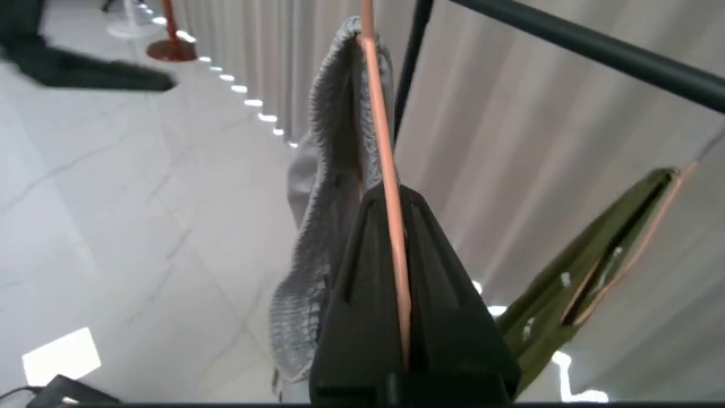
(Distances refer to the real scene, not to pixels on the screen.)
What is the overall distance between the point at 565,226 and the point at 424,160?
549mm

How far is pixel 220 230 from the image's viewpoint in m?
1.582

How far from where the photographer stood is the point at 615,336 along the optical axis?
3.652 feet

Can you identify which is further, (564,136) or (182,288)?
(182,288)

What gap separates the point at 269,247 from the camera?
1.554 m

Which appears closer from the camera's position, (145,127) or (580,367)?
(580,367)

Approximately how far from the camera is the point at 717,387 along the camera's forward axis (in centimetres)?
96.7

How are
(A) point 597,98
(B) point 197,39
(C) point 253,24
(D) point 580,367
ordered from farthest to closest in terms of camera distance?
(B) point 197,39 > (C) point 253,24 > (D) point 580,367 > (A) point 597,98

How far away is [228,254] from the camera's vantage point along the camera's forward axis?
1.497 meters

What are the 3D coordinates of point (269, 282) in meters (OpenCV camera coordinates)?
(-0.351, 0.304, 1.420)

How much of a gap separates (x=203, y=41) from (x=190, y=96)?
1.681ft

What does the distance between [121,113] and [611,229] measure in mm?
2361

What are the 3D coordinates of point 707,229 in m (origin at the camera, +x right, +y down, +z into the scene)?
(0.827, 0.060, 0.854)

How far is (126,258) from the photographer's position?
139.4cm

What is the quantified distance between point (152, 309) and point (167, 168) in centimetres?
80.5

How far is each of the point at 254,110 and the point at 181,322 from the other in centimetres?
145.9

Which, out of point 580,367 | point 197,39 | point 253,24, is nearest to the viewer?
point 580,367

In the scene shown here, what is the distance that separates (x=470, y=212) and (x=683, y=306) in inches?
26.09

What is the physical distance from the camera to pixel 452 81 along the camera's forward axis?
1.212 metres

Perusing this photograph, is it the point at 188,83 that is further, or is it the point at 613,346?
the point at 188,83

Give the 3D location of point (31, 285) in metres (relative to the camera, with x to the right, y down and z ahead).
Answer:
(-1.121, 0.276, 1.231)

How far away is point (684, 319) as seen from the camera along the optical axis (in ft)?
3.132

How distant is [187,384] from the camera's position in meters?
1.109
